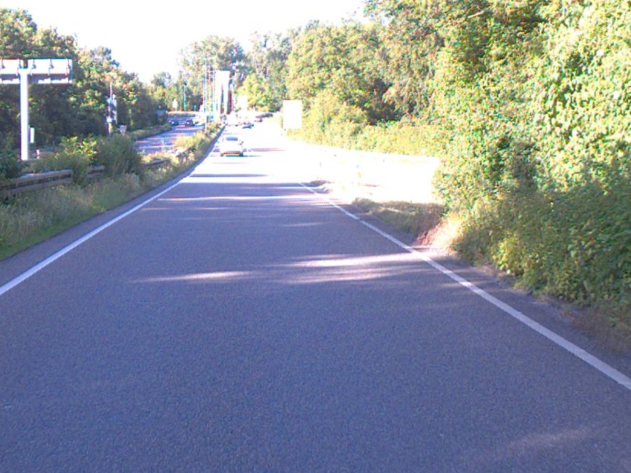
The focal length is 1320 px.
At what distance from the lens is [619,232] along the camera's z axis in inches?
475

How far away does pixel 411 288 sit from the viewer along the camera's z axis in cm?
1486

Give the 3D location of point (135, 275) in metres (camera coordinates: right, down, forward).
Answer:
(-2.13, 0.44, 15.72)

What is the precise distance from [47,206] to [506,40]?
12.2 metres

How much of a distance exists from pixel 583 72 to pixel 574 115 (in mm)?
712

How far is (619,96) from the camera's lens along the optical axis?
17855 millimetres

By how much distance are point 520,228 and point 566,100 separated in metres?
8.77

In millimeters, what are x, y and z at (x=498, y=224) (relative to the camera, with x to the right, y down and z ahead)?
(2396, -166, 17629)

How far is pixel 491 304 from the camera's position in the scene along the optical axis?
13554 mm

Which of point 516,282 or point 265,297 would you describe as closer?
point 265,297

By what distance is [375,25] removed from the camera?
30364mm

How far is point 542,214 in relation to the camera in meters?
15.7

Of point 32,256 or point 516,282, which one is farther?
point 32,256

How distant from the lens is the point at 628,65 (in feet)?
53.2

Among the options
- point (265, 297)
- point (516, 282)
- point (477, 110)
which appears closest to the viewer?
point (265, 297)

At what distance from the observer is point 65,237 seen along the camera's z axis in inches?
847

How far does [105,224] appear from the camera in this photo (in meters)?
25.3

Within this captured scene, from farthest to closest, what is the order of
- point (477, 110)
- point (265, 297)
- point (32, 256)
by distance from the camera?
point (477, 110), point (32, 256), point (265, 297)

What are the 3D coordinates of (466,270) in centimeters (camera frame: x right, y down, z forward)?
(190, 41, 1702)

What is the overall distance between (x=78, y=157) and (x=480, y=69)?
11.4 meters

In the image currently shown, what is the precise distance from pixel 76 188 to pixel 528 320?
19.1 meters

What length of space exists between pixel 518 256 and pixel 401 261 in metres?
3.27

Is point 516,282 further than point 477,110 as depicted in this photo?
No
